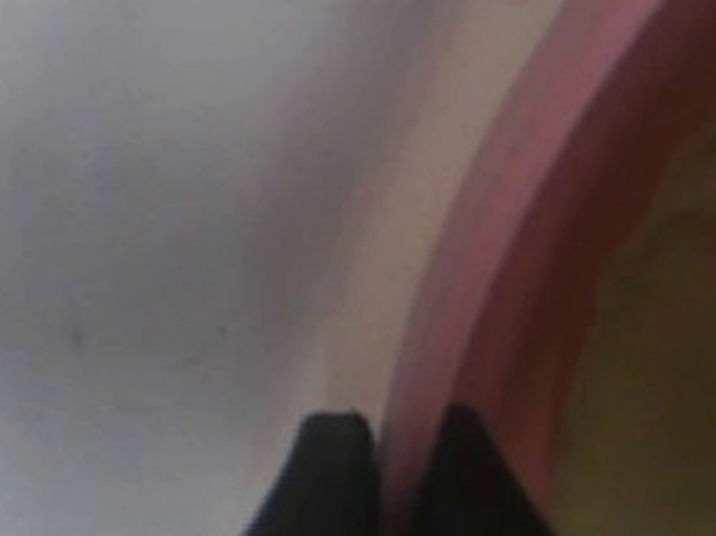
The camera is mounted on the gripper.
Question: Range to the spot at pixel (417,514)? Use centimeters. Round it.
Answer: 10 centimeters.

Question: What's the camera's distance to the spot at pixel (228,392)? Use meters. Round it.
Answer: 0.13 meters.

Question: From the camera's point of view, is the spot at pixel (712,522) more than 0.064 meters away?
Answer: Yes.

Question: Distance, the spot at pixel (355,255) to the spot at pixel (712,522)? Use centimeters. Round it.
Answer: 4 centimeters.

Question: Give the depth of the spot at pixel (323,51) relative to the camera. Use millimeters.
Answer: 120 millimeters.

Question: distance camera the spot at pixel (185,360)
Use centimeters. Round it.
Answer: 13 centimeters.

